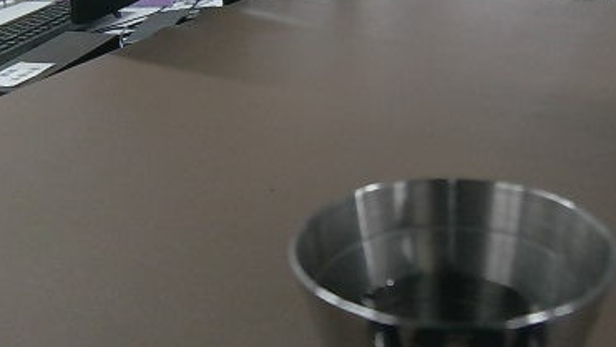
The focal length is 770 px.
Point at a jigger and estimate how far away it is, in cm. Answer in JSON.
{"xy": [455, 291], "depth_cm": 13.1}
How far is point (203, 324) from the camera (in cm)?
42.7
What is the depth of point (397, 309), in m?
0.129
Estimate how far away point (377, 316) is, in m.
0.100
